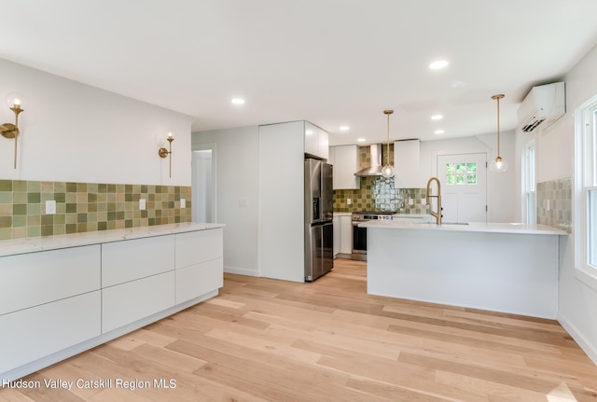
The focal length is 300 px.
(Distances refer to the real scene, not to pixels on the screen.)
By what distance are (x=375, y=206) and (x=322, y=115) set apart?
3.01 meters

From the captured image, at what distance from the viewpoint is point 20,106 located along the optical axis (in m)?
2.40

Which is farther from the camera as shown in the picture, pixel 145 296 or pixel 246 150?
pixel 246 150

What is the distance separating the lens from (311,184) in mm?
4324

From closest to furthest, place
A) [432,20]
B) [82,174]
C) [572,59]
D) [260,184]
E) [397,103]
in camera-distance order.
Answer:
1. [432,20]
2. [572,59]
3. [82,174]
4. [397,103]
5. [260,184]

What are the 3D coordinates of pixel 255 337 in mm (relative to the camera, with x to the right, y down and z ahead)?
(-379, 1189, 2623)

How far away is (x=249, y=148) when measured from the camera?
4699 mm

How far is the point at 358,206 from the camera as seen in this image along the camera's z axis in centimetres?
657

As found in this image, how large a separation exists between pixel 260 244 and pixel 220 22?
330cm

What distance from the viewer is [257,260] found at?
465 centimetres

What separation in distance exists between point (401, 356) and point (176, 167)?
3.18 m

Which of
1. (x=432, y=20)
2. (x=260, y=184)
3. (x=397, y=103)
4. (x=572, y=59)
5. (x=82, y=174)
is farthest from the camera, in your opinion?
(x=260, y=184)

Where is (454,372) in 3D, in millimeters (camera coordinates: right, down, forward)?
(1079, 1185, 2074)

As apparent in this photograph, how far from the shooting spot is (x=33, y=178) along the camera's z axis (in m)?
2.50

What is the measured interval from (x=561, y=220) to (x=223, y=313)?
343 centimetres

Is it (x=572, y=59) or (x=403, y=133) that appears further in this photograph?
(x=403, y=133)

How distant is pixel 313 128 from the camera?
4.58 m

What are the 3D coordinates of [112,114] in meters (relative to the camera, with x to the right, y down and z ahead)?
(-1.90, -0.89, 3.07)

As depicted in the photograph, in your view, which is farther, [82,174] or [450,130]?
[450,130]

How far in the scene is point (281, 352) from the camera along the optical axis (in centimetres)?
237

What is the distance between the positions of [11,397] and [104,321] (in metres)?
0.67

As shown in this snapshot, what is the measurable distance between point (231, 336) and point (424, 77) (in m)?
2.89

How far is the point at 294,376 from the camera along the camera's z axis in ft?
6.72
